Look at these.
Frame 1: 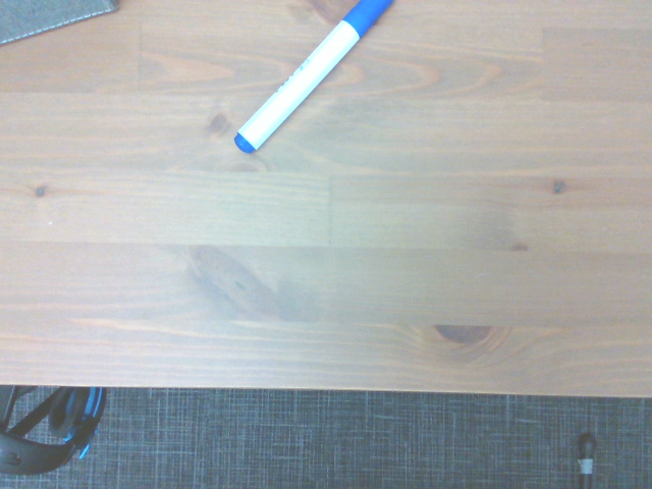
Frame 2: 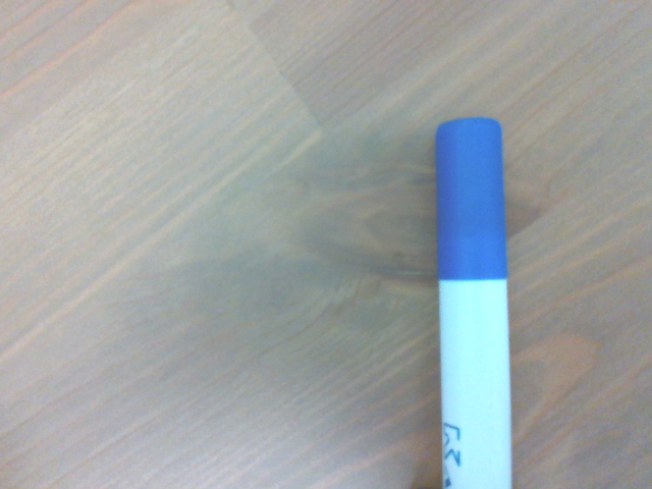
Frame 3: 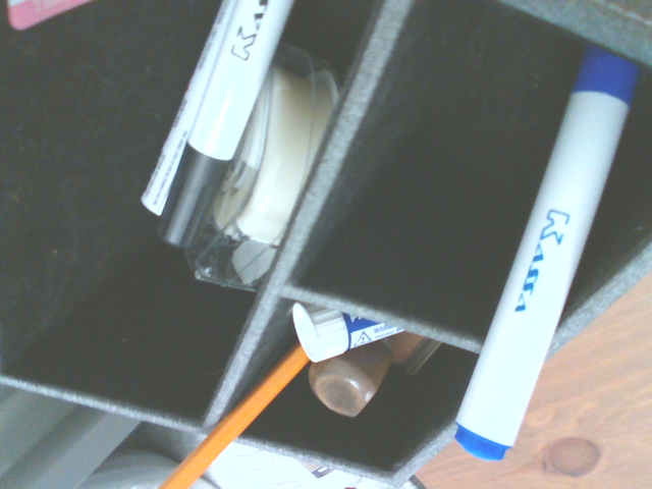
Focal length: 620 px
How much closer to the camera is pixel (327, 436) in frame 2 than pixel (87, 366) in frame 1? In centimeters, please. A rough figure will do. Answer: 23
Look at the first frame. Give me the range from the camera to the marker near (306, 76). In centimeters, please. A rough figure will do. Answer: 37
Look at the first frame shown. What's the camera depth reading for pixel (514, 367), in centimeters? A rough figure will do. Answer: 38
